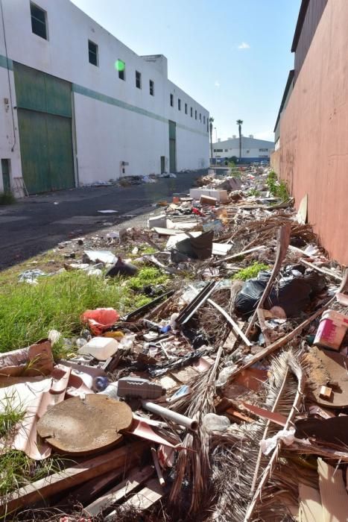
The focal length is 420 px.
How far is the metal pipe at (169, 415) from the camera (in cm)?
231.6
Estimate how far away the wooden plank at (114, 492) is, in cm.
201.4
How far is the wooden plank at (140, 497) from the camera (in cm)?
198.9
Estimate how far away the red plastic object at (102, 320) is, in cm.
399.0
